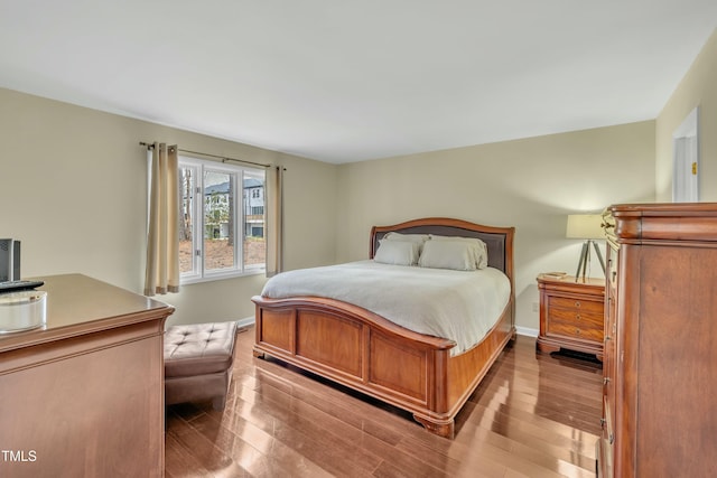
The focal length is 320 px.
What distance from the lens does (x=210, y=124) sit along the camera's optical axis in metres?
3.32

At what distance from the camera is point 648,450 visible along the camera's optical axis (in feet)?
2.78

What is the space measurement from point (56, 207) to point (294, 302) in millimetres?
2135

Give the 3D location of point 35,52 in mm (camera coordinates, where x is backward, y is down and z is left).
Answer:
(-1969, -1139, 1968)

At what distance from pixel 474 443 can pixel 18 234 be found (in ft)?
11.9

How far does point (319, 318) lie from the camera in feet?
8.80

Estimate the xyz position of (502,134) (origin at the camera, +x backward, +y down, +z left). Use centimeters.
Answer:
(-362, -117, -161)

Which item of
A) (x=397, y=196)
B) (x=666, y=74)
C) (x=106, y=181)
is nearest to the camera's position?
(x=666, y=74)

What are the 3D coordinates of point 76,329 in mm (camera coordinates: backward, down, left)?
(-893, 250, 778)

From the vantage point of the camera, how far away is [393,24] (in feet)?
5.54

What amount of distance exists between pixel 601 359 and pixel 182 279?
14.0 ft

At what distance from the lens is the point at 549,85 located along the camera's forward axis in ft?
7.85

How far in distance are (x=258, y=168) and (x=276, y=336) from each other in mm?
2242

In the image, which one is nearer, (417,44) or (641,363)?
(641,363)

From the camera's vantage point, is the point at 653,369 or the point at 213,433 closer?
the point at 653,369

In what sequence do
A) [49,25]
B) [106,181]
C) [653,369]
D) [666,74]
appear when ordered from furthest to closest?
[106,181] → [666,74] → [49,25] → [653,369]

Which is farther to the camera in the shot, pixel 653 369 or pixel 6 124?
pixel 6 124

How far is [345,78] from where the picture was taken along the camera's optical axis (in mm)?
2314

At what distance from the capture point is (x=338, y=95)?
2.61 m

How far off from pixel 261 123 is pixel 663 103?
3.59 meters

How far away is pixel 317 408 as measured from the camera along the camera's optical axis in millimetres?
2258

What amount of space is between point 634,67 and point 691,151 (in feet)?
2.70

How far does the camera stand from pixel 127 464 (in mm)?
1008
